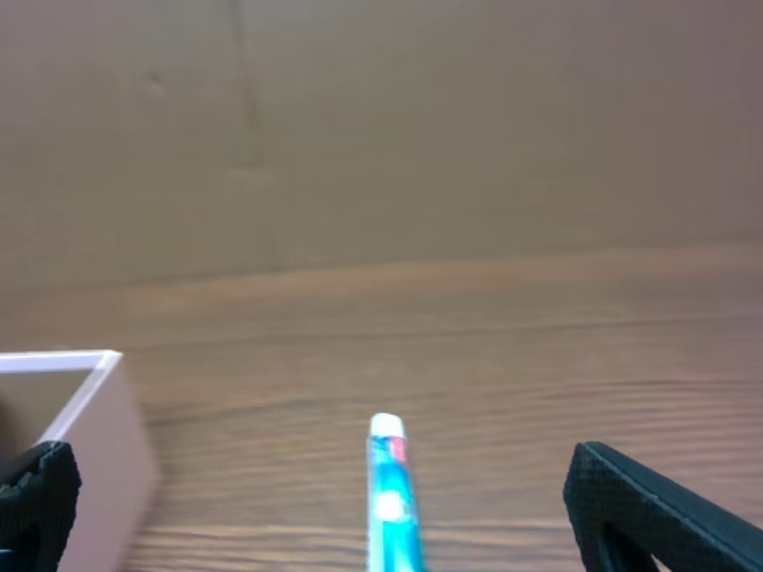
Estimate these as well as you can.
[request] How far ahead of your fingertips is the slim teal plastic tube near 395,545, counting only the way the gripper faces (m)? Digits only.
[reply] 0.12
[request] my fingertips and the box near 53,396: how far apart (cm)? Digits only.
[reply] 29
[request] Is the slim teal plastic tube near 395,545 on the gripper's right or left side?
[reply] right
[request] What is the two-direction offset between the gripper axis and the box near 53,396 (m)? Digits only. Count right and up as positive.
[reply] (-0.17, -0.13)
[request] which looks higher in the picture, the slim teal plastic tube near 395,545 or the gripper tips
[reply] the gripper tips
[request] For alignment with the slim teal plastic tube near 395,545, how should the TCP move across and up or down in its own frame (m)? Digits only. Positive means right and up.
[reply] (0.04, -0.16)
